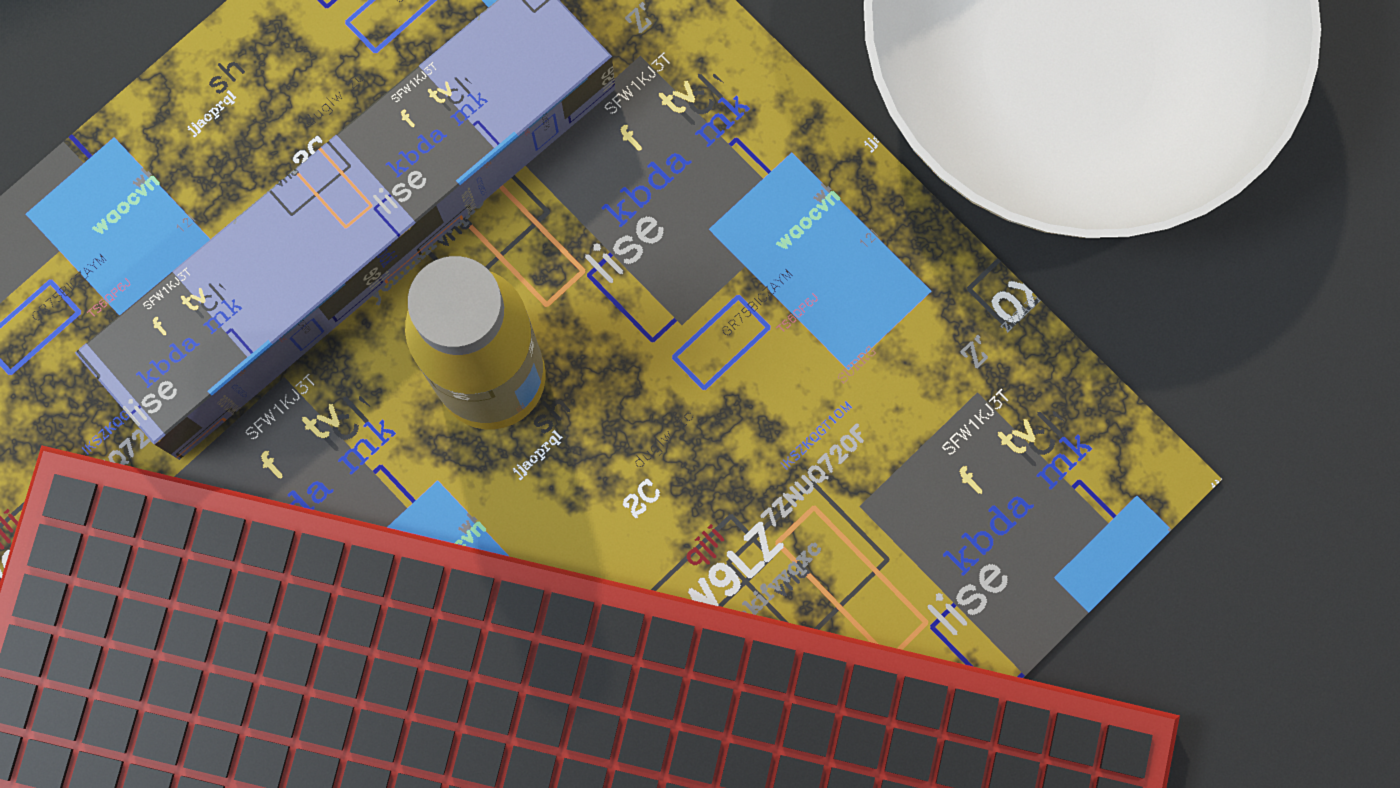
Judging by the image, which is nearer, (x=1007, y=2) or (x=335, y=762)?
(x=335, y=762)

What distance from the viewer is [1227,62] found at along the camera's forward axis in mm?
766

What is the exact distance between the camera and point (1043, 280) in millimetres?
763

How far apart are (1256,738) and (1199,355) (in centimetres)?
14.7

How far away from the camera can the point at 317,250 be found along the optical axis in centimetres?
72.0

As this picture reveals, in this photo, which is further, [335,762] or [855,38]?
[855,38]

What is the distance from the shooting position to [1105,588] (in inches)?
29.03

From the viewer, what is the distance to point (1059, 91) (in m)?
0.773

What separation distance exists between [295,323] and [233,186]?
8.1 centimetres

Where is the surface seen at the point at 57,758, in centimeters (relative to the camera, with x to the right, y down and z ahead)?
(-23.2, 13.2, 70.6)

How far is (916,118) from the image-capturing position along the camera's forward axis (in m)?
0.749

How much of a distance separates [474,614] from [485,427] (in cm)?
7.3

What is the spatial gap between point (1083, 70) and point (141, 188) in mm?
373

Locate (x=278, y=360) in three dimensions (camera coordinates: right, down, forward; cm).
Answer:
(-15.8, -1.3, 73.4)

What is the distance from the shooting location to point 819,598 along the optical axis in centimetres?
73.6

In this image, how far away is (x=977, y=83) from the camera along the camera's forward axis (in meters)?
0.773

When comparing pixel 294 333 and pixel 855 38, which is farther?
pixel 855 38
